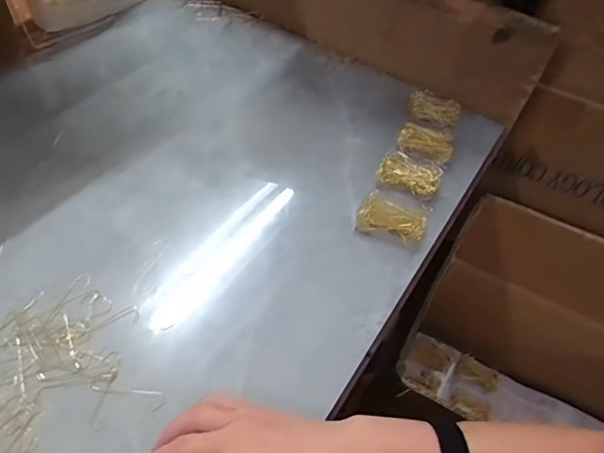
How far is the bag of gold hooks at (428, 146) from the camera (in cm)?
61.0
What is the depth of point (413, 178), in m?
0.57
